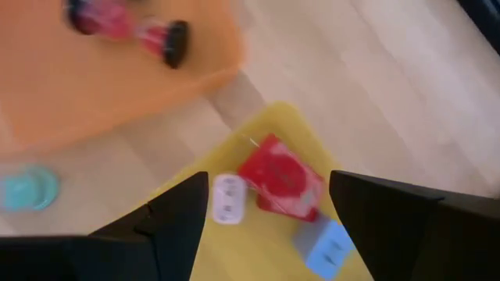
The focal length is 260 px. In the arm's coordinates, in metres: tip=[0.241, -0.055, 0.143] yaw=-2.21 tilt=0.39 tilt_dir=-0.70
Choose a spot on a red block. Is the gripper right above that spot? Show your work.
Red block: at (279, 179)
Spot straight below the gripper: (257, 165)
Offset right in the picture ~ 0.018 m
Offset up in the picture ~ -0.011 m
Picture right, in the arm's axes = (cos(yaw), sin(yaw)) = (cos(-2.21), sin(-2.21)) = (-0.597, -0.803)
Picture up, in the arm's axes = (-sin(yaw), cos(yaw)) = (0.803, -0.597)
Move = offset right * picture right + offset up * picture up = 0.018 * (-0.597, -0.803) + (-0.011) * (0.803, -0.597) = (-0.020, -0.008) m
Goal = tip + move = (0.241, -0.055) + (-0.020, -0.008) = (0.221, -0.063) m
Distance to move = sqrt((-0.020)**2 + (-0.008)**2) = 0.022 m
Lined up (within 0.02 m)? 0.022 >= 0.02, so no
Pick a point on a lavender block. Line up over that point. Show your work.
Lavender block: at (328, 246)
Spot straight below the gripper: (257, 165)
Offset right in the picture ~ 0.060 m
Offset up in the picture ~ -0.067 m
Picture right, in the arm's axes = (cos(yaw), sin(yaw)) = (cos(-2.21), sin(-2.21)) = (-0.597, -0.803)
Picture up, in the arm's axes = (-sin(yaw), cos(yaw)) = (0.803, -0.597)
Move = offset right * picture right + offset up * picture up = 0.060 * (-0.597, -0.803) + (-0.067) * (0.803, -0.597) = (-0.090, -0.008) m
Goal = tip + move = (0.241, -0.055) + (-0.090, -0.008) = (0.151, -0.063) m
Distance to move = sqrt((-0.090)**2 + (-0.008)**2) = 0.090 m
Lined up before moving (within 0.02 m)? 0.090 >= 0.02, so no
